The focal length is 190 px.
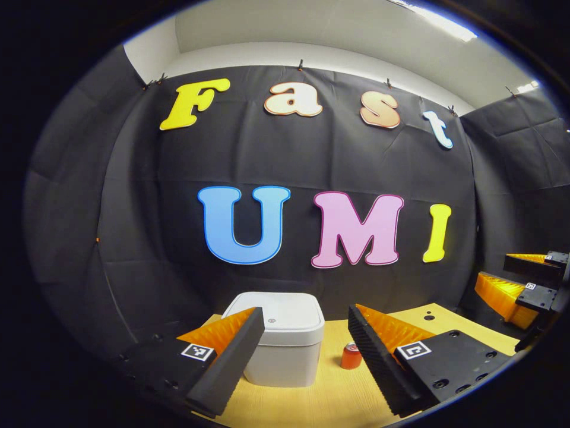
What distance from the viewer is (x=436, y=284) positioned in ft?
2.19

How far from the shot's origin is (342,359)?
15.06 inches

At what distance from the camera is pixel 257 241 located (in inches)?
26.34

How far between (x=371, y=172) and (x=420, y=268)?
0.54 m

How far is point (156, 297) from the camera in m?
0.64

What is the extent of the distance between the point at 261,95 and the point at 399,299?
1225 millimetres

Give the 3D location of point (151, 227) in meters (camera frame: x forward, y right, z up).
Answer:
(0.658, -0.568, -0.057)

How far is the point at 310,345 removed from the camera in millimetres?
282

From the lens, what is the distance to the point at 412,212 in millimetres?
658

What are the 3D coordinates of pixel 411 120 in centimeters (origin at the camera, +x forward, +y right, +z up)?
(66.4, 59.2, 53.0)

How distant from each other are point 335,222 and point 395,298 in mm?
522

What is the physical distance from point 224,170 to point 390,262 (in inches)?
30.40

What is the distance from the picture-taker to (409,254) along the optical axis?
663 millimetres

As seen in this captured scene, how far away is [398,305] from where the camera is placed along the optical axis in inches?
27.14

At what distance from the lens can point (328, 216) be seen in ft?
2.17

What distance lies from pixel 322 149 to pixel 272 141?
0.19m

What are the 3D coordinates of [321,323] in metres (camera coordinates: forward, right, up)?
(0.318, 0.067, -0.249)

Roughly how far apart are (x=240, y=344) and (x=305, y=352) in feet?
1.00
